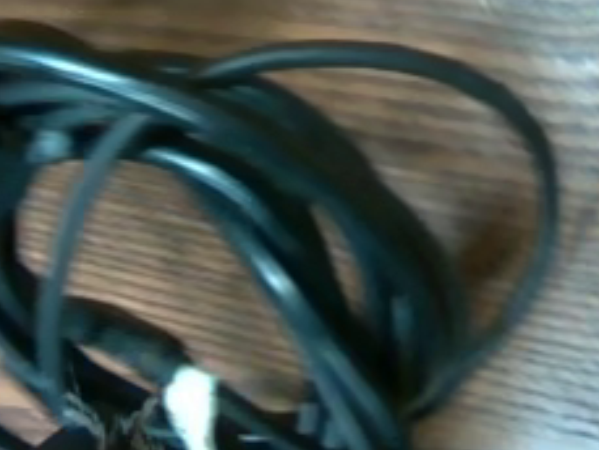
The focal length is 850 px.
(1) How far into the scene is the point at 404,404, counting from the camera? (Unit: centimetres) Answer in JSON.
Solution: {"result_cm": 13.6}
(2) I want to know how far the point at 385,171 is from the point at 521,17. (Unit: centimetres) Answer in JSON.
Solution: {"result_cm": 4.0}
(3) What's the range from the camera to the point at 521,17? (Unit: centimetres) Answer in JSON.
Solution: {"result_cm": 14.4}
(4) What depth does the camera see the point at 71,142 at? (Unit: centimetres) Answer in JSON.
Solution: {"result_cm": 11.9}
